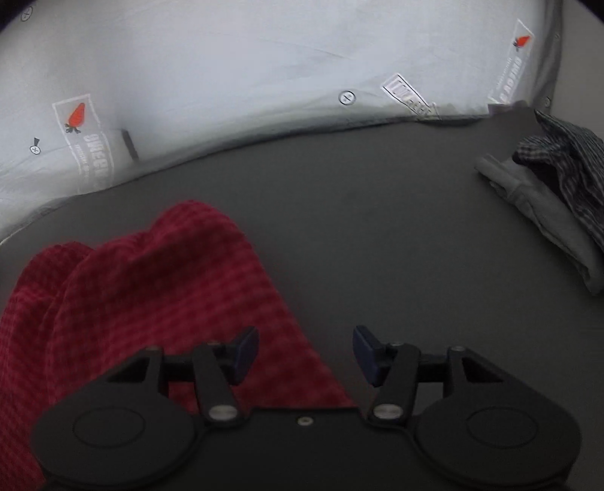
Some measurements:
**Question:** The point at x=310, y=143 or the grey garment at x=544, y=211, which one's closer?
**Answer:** The grey garment at x=544, y=211.

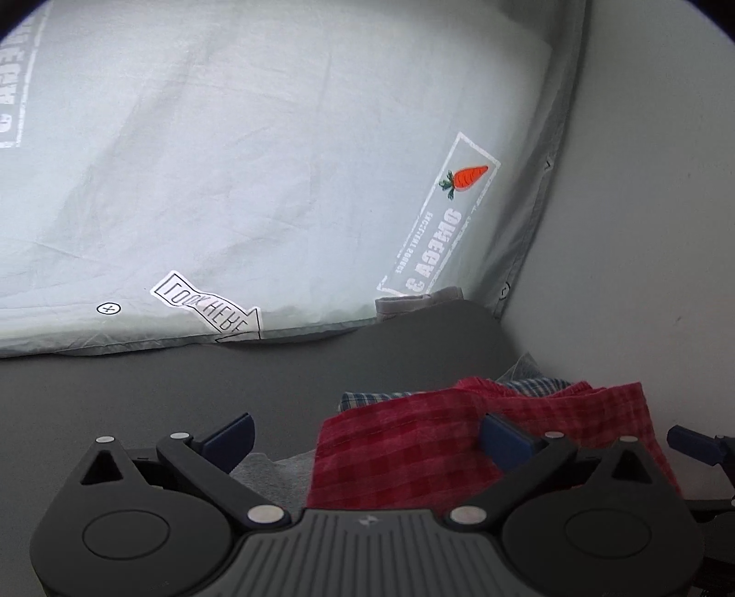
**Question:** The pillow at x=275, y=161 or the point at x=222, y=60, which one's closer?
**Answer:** The point at x=222, y=60.

